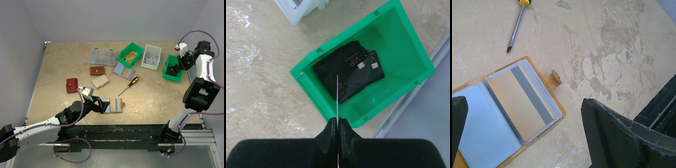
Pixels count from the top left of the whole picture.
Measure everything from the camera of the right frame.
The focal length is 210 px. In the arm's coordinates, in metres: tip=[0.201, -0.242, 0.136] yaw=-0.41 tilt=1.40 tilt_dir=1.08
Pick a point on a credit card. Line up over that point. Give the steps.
Credit card: at (522, 103)
Where the gripper would land: (486, 137)
Error right in the picture: about 0.039 m
Error up in the picture: about 0.044 m
Picture right, in the arm's axes = (cos(yaw), sin(yaw)) = (cos(-0.41), sin(-0.41)) = (0.917, -0.399)
Picture up, in the arm's axes = (-sin(yaw), cos(yaw)) = (0.399, 0.917)
Move = error right * picture right + error up * picture up = 0.039 * (0.917, -0.399) + 0.044 * (0.399, 0.917) = (0.053, 0.025) m
Goal = tip + move = (0.201, -0.242) + (0.053, 0.025) = (0.254, -0.217) m
Length of the move = sqrt(0.053^2 + 0.025^2) = 0.059 m
Lined up to begin with (within 0.02 m)? 0.059 >= 0.02, so no
